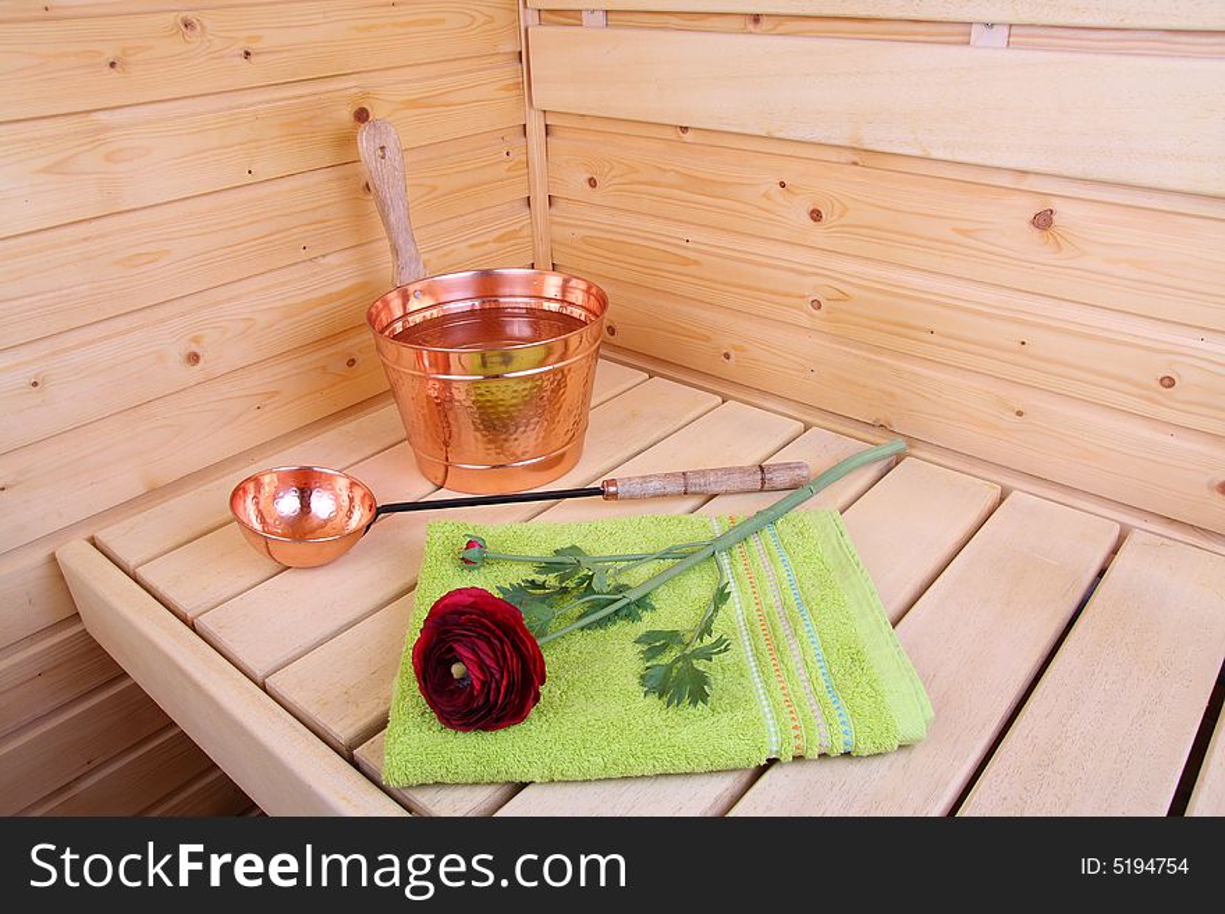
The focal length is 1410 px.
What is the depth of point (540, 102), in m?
1.280
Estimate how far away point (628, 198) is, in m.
1.265
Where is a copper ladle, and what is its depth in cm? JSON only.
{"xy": [351, 508], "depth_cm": 104.0}
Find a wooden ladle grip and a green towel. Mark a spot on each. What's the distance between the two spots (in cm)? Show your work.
Wooden ladle grip: pixel (709, 482), depth ~ 106.8 cm
Green towel: pixel (759, 682), depth ~ 87.6 cm
Offset across the image ~ 12.2 cm
Depth offset = 106.8 - 87.6 = 19.2 cm
Distance = sqrt(offset across the image**2 + depth offset**2) = sqrt(12.2**2 + 19.2**2) = 22.7 cm
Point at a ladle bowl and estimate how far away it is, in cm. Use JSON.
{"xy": [302, 514], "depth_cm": 103.7}
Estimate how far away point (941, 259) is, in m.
1.072
